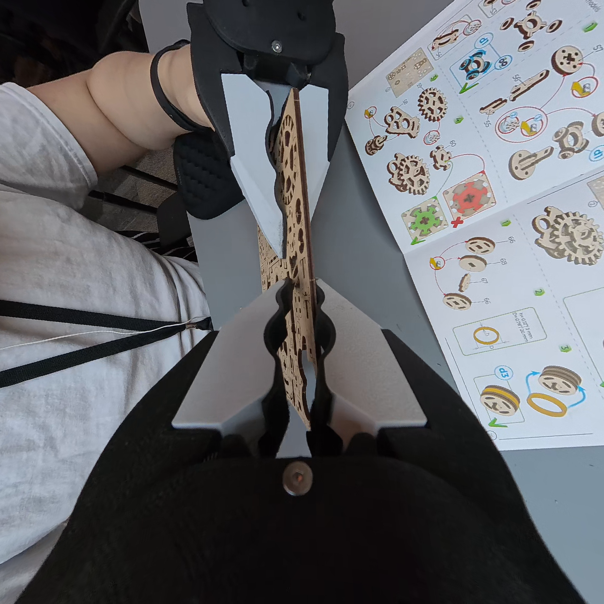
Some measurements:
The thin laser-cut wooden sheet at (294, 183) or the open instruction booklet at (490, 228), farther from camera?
the open instruction booklet
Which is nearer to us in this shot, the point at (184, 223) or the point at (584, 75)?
the point at (584, 75)
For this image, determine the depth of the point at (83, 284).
11.4 inches
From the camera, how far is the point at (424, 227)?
7.4 inches
